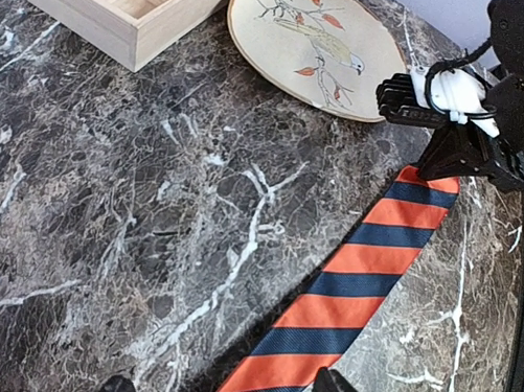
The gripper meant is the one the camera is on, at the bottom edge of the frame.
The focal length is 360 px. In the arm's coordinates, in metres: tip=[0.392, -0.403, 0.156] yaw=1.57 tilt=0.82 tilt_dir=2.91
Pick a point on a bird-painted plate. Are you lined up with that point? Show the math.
Bird-painted plate: pixel (310, 43)
Where the gripper would land, going straight down: (175, 360)
Gap right in the image ≈ 0.123 m
Gap up in the image ≈ 0.279 m
Image right, in the arm's axes = (cos(yaw), sin(yaw)) = (cos(1.57), sin(1.57)) = (0.001, 1.000)
Image up, in the arm's axes = (-sin(yaw), cos(yaw)) = (-1.000, 0.001)
Move = gap right × image right + gap up × image up = 0.123 × (0.001, 1.000) + 0.279 × (-1.000, 0.001) = (-0.279, 0.123) m
Goal = tip + move = (0.392, -0.403) + (-0.279, 0.123) = (0.113, -0.280) m
Distance to move = √((-0.279)² + 0.123²) = 0.305 m
Lined up (within 0.02 m)? 0.305 ≥ 0.02, so no
